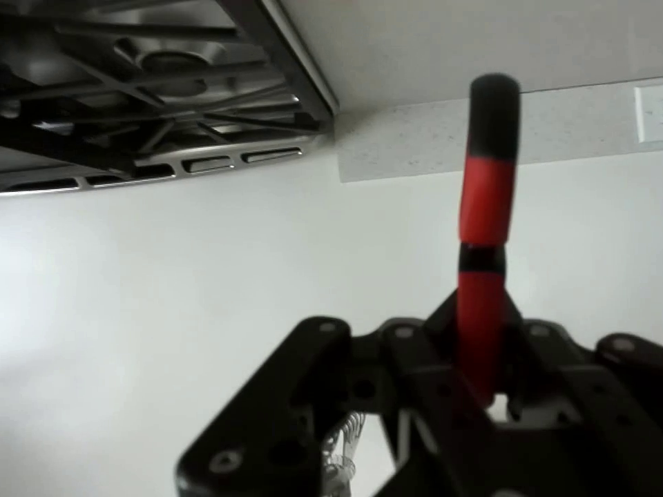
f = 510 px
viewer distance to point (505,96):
11 cm
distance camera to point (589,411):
9 cm
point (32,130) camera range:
57 cm
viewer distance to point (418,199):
79 cm
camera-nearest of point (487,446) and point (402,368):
point (487,446)
